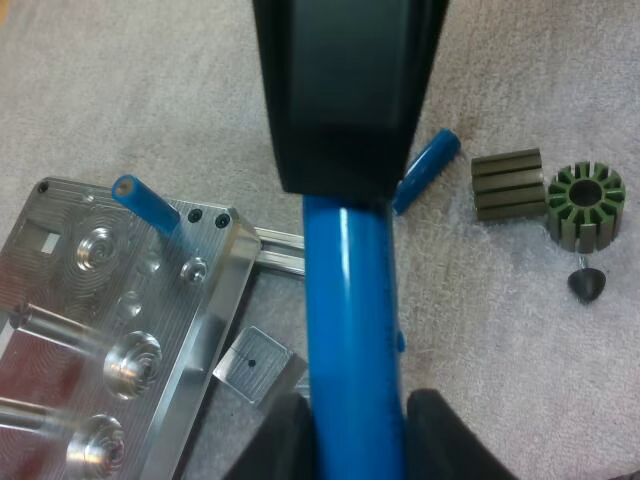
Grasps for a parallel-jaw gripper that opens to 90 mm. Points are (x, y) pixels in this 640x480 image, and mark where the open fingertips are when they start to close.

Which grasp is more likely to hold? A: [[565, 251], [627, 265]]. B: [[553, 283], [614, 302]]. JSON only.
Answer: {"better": "B", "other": "misses"}

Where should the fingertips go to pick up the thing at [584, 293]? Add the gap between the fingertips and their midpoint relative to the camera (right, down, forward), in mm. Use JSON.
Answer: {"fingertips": [[548, 283], [625, 290]], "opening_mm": 41, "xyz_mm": [146, 21, 353]}

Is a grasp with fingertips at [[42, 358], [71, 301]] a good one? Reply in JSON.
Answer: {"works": true}

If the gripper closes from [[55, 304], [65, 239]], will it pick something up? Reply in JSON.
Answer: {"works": false, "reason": "misses"}

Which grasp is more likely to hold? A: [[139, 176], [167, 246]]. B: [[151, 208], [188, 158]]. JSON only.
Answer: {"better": "A", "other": "finger_hits_object"}

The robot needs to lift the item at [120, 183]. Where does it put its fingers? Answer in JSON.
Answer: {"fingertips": [[133, 234], [173, 185]]}

